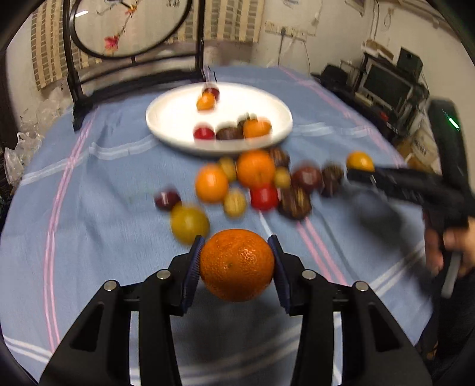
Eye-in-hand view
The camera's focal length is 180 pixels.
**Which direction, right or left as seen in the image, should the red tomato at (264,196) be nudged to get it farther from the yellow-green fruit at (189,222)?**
Right.

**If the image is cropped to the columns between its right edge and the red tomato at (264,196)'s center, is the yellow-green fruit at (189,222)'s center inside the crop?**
No.

